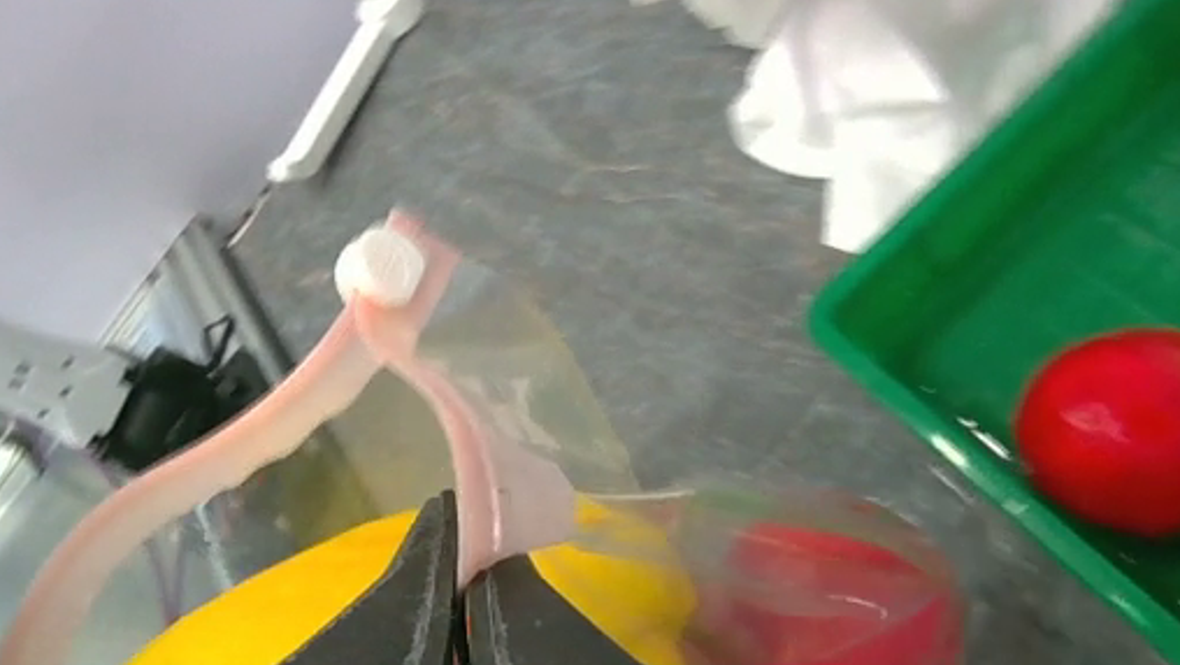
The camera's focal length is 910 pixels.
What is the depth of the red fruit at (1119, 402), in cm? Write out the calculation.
Actual size: about 7.1 cm
Edges: (1119, 333), (1119, 528)
Size in pixels = 528 - 333 = 195 px
Depth = focal length * actual size / size in pixels = 910 * 7.1 / 195 = 33.1 cm
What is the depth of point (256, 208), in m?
0.85
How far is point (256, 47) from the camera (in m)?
0.84
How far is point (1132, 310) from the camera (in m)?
0.38
